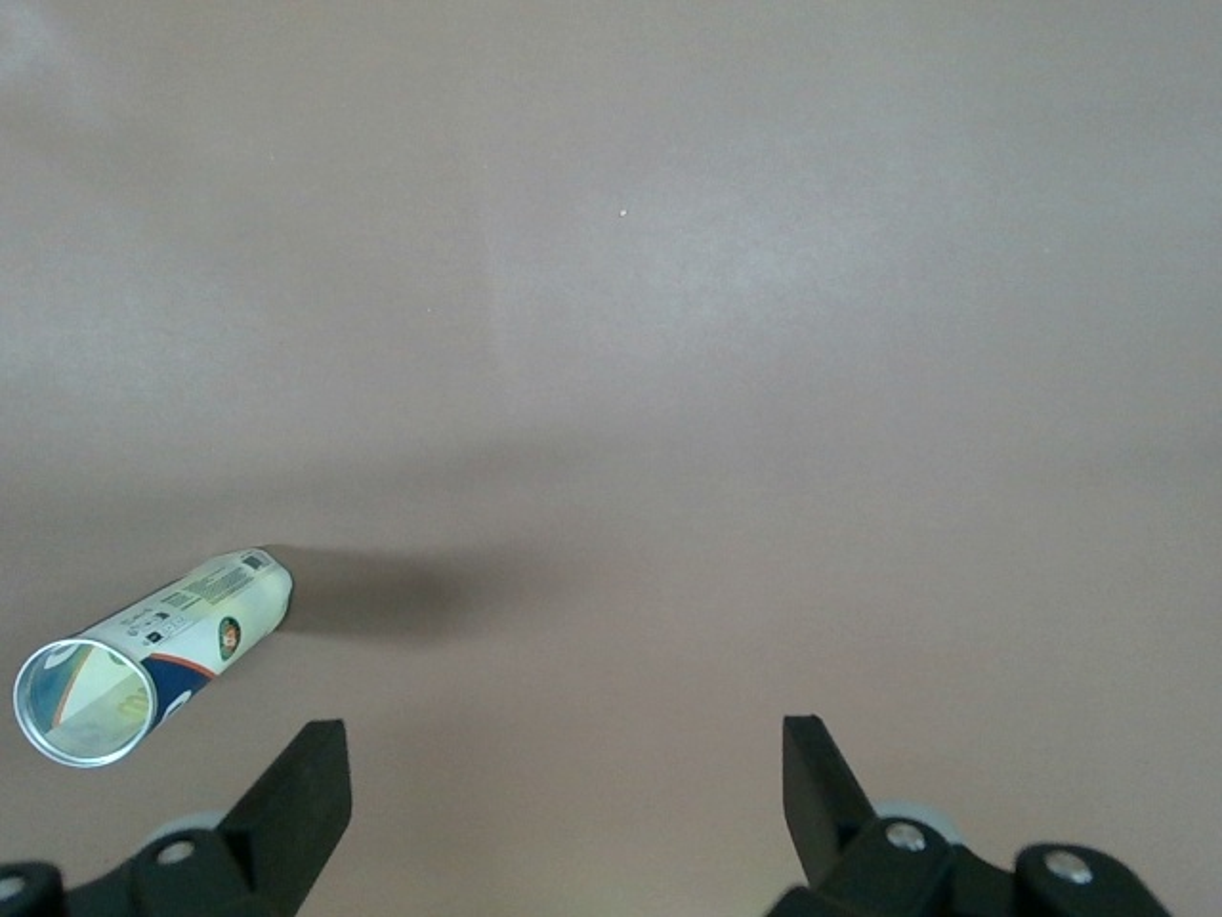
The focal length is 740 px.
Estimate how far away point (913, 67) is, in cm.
56.2
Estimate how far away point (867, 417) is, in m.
0.60
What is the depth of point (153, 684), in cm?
41.7
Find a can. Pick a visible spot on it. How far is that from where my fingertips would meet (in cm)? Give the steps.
Where the fingertips would meet: pixel (567, 730), depth ≈ 16.4 cm
Can: pixel (104, 686), depth ≈ 46.1 cm
Ahead = object depth − fingertip depth = 46.1 − 16.4 = 29.7 cm
Right of the fingertips ≈ -31.2 cm
Down from the fingertips ≈ 8.2 cm
Distance = √(ahead² + right² + down²) = √(29.7² + (-31.2)² + 8.2²) = 43.8 cm
